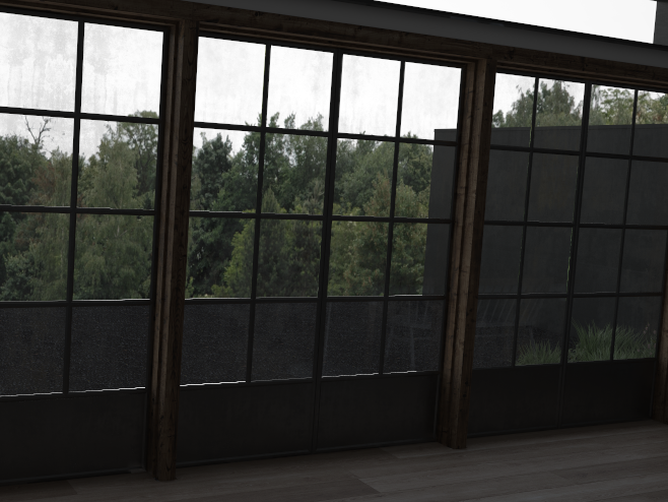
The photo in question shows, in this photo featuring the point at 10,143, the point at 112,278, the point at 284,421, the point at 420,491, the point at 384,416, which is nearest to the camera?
the point at 10,143

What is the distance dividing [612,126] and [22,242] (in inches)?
144

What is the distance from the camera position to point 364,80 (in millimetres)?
4758

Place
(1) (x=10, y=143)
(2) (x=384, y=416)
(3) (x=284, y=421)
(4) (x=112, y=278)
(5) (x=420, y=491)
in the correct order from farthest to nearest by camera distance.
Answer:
(2) (x=384, y=416)
(3) (x=284, y=421)
(5) (x=420, y=491)
(4) (x=112, y=278)
(1) (x=10, y=143)

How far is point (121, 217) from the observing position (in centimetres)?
413

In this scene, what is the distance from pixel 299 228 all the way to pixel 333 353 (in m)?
0.71

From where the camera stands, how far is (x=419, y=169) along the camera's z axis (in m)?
5.01

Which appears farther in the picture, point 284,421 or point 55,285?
point 284,421

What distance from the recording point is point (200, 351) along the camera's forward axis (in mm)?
4423

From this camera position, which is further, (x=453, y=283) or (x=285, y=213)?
(x=453, y=283)

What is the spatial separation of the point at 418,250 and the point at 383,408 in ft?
2.94

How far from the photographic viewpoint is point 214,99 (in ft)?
14.2

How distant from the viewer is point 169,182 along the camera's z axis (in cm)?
416

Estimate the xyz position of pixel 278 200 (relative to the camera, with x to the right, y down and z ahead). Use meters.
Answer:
(-0.28, -0.26, 4.57)

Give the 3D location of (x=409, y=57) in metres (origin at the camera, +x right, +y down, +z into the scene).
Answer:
(0.40, -1.04, 4.89)

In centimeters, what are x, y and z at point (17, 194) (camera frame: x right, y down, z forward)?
(-140, -25, 386)

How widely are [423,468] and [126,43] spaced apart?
2.63 metres

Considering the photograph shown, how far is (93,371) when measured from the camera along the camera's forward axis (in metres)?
4.14

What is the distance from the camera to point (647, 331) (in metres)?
6.11

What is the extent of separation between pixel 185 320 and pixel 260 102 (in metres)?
1.15

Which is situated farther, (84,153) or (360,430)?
(360,430)

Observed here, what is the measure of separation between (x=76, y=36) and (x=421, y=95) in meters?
1.93

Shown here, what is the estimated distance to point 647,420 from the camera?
6197 millimetres
